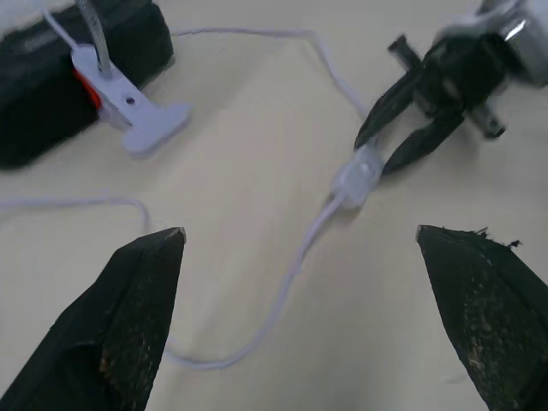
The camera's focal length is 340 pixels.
How far does the point at column 21, row 145 lie from the point of view of this shot?
Answer: 29.0 centimetres or so.
I'm trying to tell which is farther from the camera, the point at column 51, row 149 or the point at column 193, row 29.
Answer: The point at column 193, row 29 is the more distant one.
Can you tell me which is farther away, the point at column 315, row 74 or the point at column 509, row 378?
Answer: It's the point at column 315, row 74.
what depth is the point at column 488, row 76 at
Answer: Close to 22.1 centimetres.
How far apart are the point at column 151, row 68 and the point at column 488, row 76 in real space, point to point?
Answer: It's about 31.9 centimetres.
What is the distance between the camera and the point at column 151, row 68?
Answer: 36.6 centimetres from the camera.
